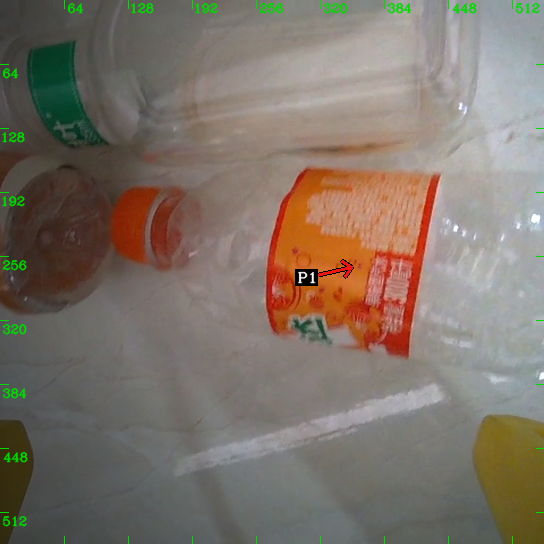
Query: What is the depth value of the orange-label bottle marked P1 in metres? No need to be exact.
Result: 0.12 m
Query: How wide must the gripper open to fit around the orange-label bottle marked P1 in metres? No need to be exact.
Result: 0.04 m
